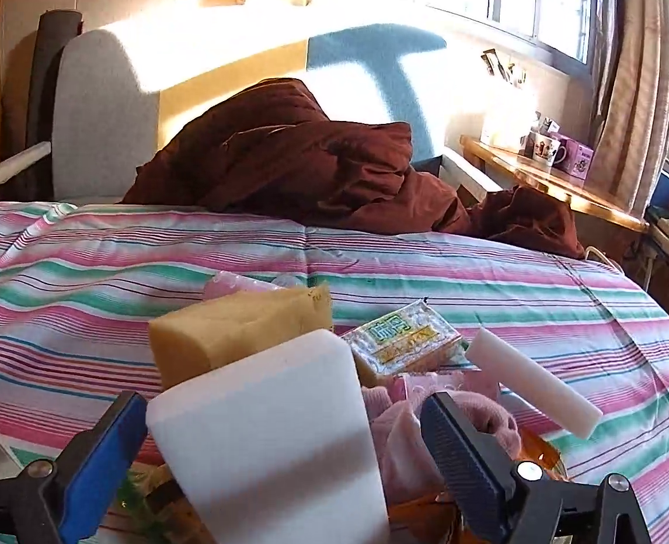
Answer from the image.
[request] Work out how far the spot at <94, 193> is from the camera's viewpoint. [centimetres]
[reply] Somewhere near 82.2 cm.
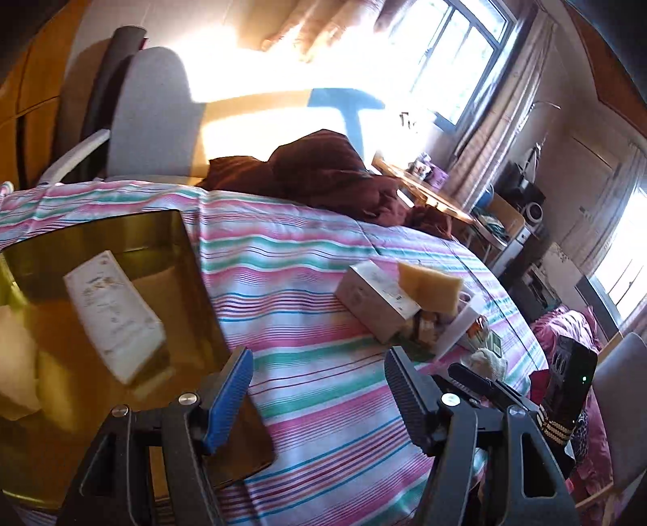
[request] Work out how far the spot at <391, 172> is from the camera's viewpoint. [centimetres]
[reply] Somewhere near 115.1 cm.
